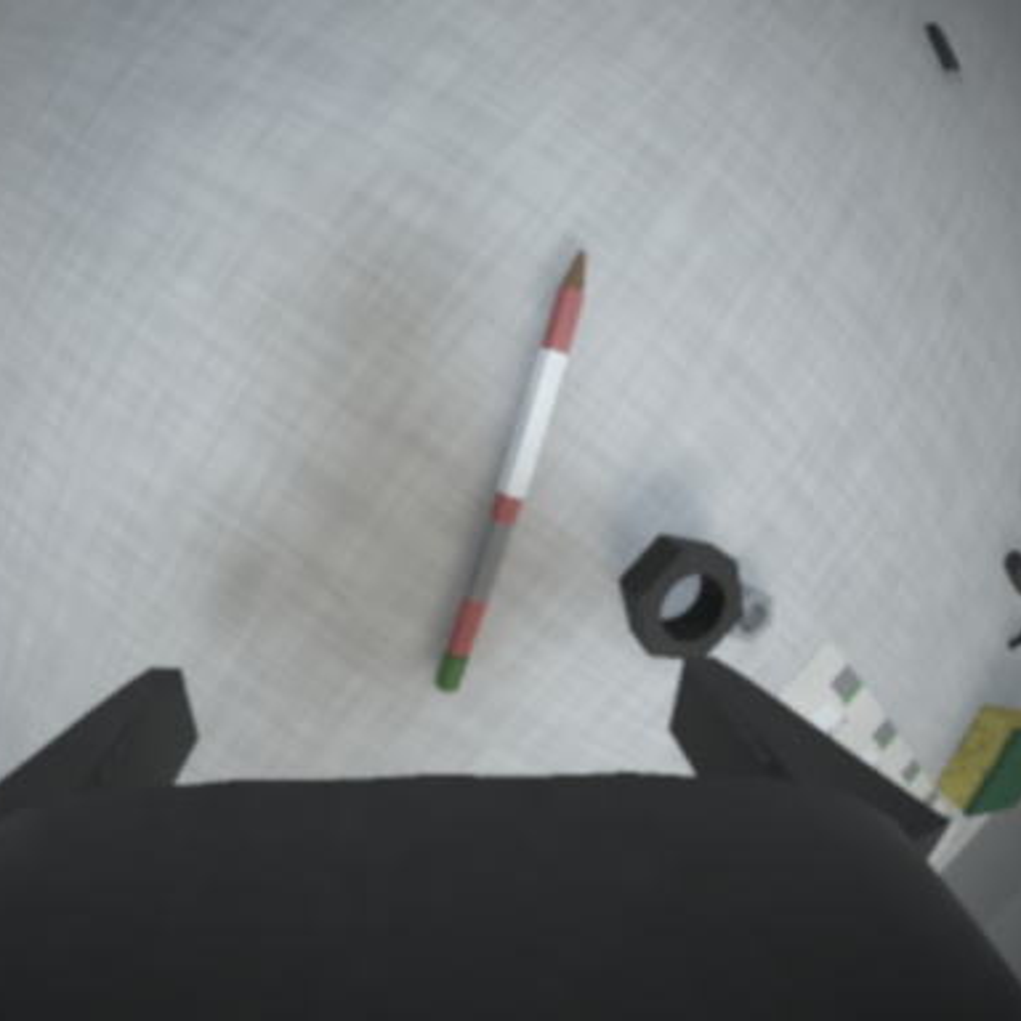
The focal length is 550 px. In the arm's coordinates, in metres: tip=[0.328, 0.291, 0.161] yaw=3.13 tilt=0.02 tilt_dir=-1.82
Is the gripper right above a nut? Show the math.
Nut: at (703, 610)
Where the gripper would land: (429, 564)
Error right in the image ~ 0.082 m
Error up in the image ~ -0.015 m
Image right, in the arm's axes = (cos(yaw), sin(yaw)) = (cos(3.13), sin(3.13)) = (-1.000, 0.012)
Image up, in the arm's axes = (-sin(yaw), cos(yaw)) = (-0.012, -1.000)
Move = error right * image right + error up * image up = 0.082 * (-1.000, 0.012) + (-0.015) * (-0.012, -1.000) = (-0.082, 0.016) m
New position = tip + move = (0.328, 0.291) + (-0.082, 0.016) = (0.246, 0.307) m
Length of the move = sqrt((-0.082)**2 + 0.016**2) = 0.084 m
Lined up (within 0.02 m)? 0.084 >= 0.02, so no
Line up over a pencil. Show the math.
Pencil: at (514, 474)
Where the gripper would land: (429, 564)
Error right in the image ~ 0.023 m
Error up in the image ~ 0.026 m
Image right, in the arm's axes = (cos(yaw), sin(yaw)) = (cos(3.13), sin(3.13)) = (-1.000, 0.012)
Image up, in the arm's axes = (-sin(yaw), cos(yaw)) = (-0.012, -1.000)
Move = error right * image right + error up * image up = 0.023 * (-1.000, 0.012) + 0.026 * (-0.012, -1.000) = (-0.023, -0.026) m
New position = tip + move = (0.328, 0.291) + (-0.023, -0.026) = (0.305, 0.265) m
Length of the move = sqrt((-0.023)**2 + (-0.026)**2) = 0.035 m
Already lined up (within 0.02 m)? 0.035 >= 0.02, so no
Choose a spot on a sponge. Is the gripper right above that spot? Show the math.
Sponge: at (987, 761)
Where the gripper would land: (429, 564)
Error right in the image ~ 0.293 m
Error up in the image ~ -0.120 m
Image right, in the arm's axes = (cos(yaw), sin(yaw)) = (cos(3.13), sin(3.13)) = (-1.000, 0.012)
Image up, in the arm's axes = (-sin(yaw), cos(yaw)) = (-0.012, -1.000)
Move = error right * image right + error up * image up = 0.293 * (-1.000, 0.012) + (-0.120) * (-0.012, -1.000) = (-0.292, 0.124) m
New position = tip + move = (0.328, 0.291) + (-0.292, 0.124) = (0.036, 0.415) m
Length of the move = sqrt((-0.292)**2 + 0.124**2) = 0.317 m
Lined up (within 0.02 m)? 0.317 >= 0.02, so no
